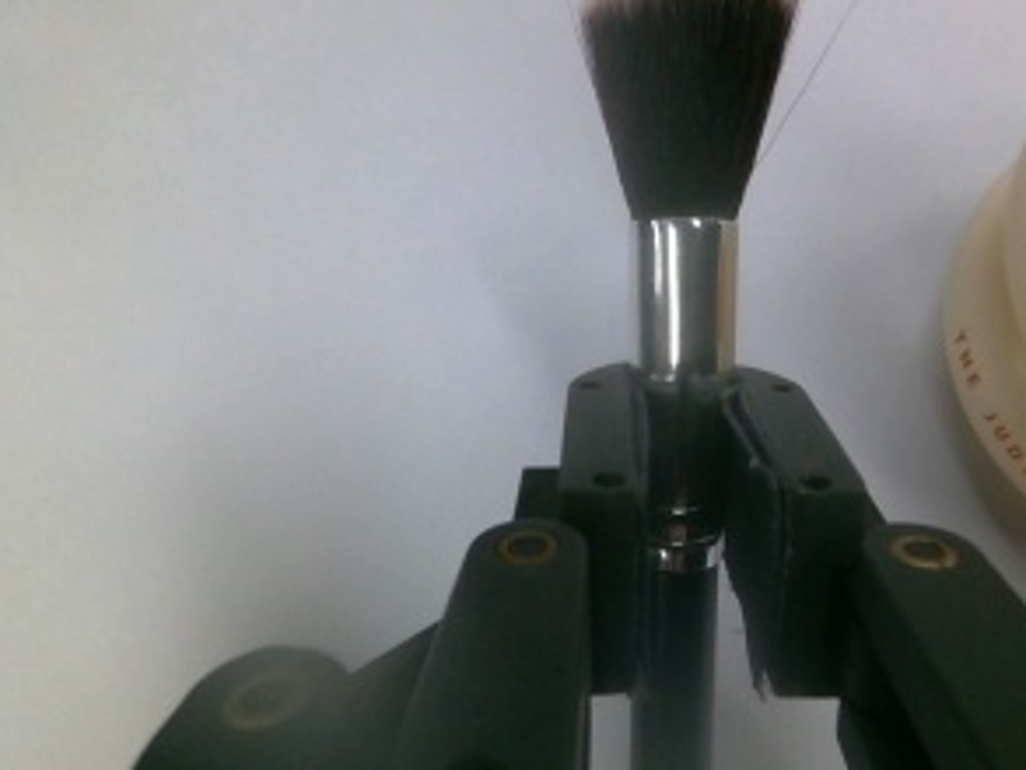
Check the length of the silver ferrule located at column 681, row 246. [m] 0.02 m
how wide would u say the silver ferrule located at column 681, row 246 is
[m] 0.01 m
